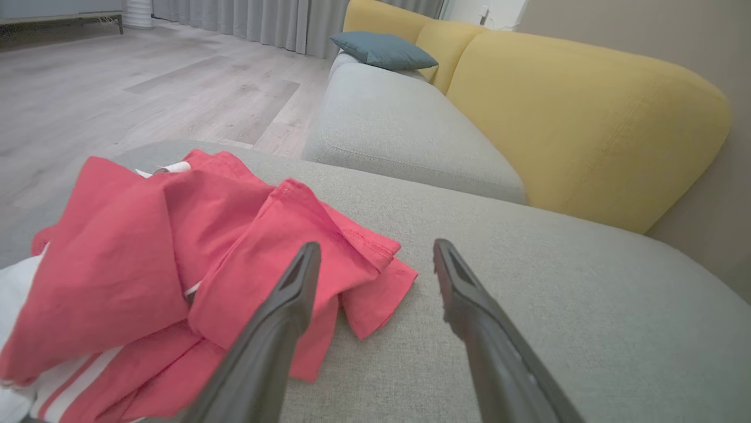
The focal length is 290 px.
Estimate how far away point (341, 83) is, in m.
1.058
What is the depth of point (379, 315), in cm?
22.8
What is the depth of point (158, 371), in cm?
16.0
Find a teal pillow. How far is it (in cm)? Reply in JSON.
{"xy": [383, 51], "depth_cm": 150.9}
